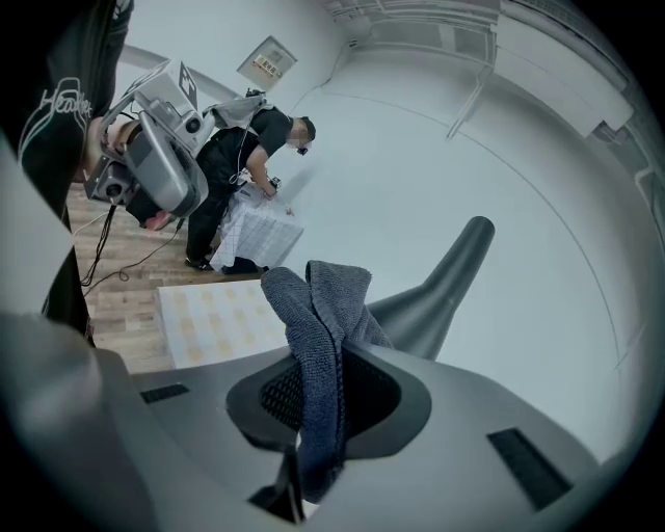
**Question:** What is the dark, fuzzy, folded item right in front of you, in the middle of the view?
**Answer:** It is a piece of dark blue-grey cloth, like a small towel.

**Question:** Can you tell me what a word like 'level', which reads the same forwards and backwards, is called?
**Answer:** It is called a palindrome.

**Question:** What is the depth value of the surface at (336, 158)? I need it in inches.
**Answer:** 50.8 inches

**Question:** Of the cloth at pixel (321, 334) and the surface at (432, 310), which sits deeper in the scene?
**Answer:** the surface at (432, 310)

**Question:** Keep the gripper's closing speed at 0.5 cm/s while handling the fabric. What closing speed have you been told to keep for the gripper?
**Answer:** 0.5 cm/s

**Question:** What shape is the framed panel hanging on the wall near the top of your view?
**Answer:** The panel is rectangular.

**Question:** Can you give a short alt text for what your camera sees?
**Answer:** A fisheye view from a gripper with a folded dark cloth, while a person in black bends over a covered table in a white-walled room.

